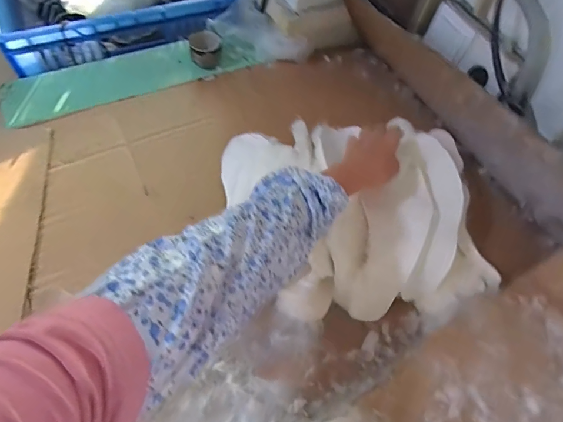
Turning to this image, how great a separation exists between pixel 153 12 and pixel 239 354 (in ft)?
2.135

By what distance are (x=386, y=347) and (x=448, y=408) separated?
9.7cm

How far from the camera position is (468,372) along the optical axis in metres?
0.429

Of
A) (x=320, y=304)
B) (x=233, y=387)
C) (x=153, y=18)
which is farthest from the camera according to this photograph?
(x=153, y=18)

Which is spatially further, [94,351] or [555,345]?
[555,345]

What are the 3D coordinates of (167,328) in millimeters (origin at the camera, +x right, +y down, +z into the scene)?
(-65, 67, 207)

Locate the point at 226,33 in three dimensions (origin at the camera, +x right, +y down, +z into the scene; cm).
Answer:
(-10.7, -34.6, 71.5)

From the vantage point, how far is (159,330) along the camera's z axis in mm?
203

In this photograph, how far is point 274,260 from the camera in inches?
12.05

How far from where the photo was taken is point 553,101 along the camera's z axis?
542 mm

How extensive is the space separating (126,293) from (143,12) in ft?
2.250

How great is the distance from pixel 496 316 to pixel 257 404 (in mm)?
327

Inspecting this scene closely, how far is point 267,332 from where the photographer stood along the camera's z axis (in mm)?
483

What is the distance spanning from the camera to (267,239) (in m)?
0.287

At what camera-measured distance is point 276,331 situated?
0.483 meters

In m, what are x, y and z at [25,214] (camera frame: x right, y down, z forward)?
(-0.376, 0.006, 0.530)

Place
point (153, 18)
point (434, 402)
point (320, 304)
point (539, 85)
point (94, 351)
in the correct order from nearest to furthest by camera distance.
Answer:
point (94, 351) → point (434, 402) → point (320, 304) → point (539, 85) → point (153, 18)

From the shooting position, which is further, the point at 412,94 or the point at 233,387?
the point at 412,94

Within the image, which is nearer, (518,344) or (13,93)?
(518,344)

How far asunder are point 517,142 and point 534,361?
297 millimetres

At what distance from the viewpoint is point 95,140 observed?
613mm

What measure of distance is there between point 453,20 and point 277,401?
25.18 inches

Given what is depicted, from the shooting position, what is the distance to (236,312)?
27.5 centimetres
